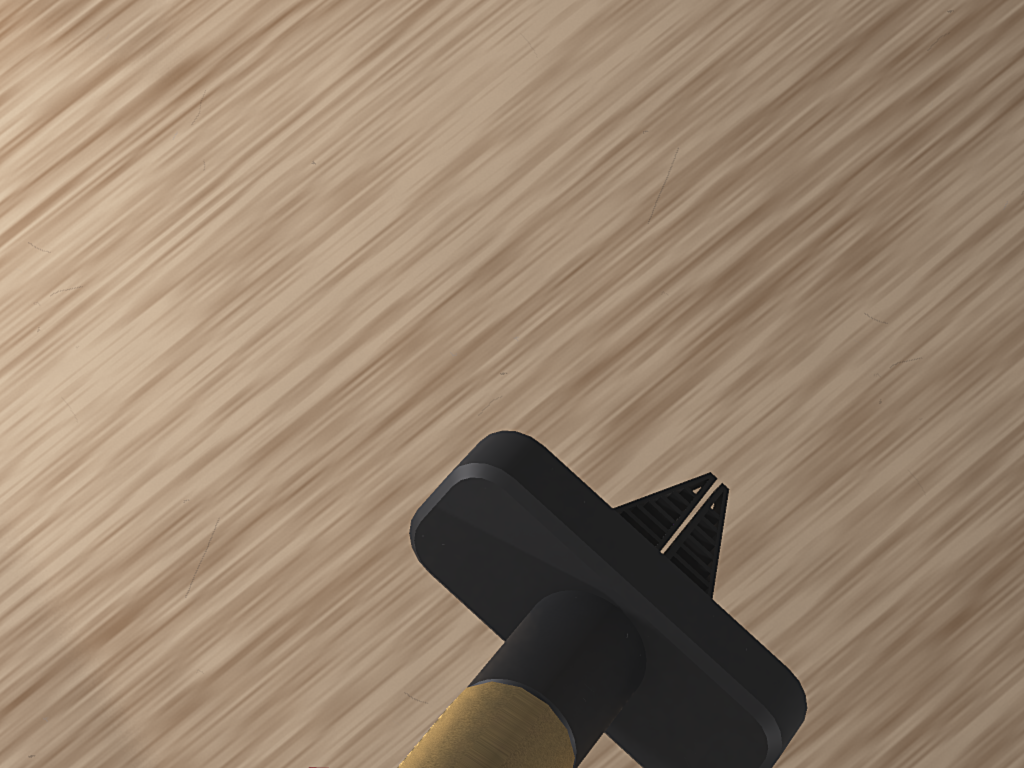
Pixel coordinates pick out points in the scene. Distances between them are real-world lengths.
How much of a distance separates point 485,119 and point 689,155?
0.085 metres

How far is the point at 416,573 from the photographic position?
1.357m

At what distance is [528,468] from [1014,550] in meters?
0.337

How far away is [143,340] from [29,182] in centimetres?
8.3

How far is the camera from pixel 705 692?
1.080 meters

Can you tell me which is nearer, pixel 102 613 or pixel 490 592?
pixel 490 592

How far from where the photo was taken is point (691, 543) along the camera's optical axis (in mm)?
1145

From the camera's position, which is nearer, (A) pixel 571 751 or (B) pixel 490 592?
(A) pixel 571 751

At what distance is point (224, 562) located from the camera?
135.8cm

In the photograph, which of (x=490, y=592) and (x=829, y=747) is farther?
(x=829, y=747)

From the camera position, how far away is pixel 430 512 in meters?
1.094

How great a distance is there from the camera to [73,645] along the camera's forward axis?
1.350m

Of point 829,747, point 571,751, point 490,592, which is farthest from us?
point 829,747

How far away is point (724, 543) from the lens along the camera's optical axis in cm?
135.9

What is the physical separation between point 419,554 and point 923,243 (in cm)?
36.5

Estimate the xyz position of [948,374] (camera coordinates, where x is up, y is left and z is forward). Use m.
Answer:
(0.004, -0.176, 1.376)

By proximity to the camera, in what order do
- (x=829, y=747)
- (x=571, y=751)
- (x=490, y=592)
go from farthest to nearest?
(x=829, y=747) → (x=490, y=592) → (x=571, y=751)

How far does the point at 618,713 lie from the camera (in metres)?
1.072

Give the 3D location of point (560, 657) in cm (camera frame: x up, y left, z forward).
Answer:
(-8.4, -1.5, 104.7)

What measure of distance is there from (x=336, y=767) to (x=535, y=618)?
289 mm

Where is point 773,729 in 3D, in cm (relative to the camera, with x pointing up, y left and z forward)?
(-10.9, -8.3, 107.8)

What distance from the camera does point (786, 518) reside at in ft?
4.467

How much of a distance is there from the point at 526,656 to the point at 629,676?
0.040m
